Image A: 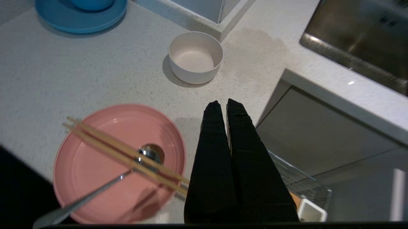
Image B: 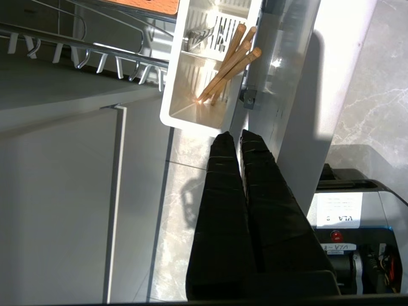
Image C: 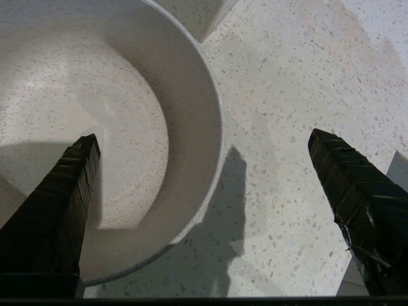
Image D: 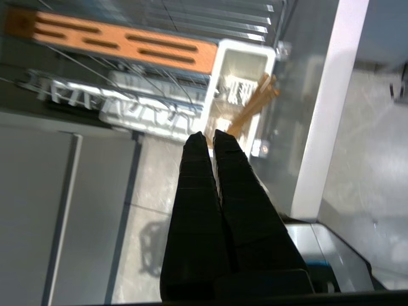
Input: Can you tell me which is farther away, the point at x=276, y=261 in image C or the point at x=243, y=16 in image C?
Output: It would be the point at x=243, y=16 in image C.
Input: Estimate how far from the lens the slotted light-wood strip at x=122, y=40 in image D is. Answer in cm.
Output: Roughly 39.3 cm from the viewpoint.
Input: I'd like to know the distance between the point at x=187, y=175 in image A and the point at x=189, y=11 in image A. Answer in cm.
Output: Somewhere around 38.1 cm.
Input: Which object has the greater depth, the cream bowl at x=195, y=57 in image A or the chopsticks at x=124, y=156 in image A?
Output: That's the cream bowl.
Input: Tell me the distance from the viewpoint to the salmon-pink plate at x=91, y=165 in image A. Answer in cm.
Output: Its depth is about 33.9 cm.
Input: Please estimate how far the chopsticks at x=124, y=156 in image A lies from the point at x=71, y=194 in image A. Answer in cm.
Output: It's about 9.2 cm.
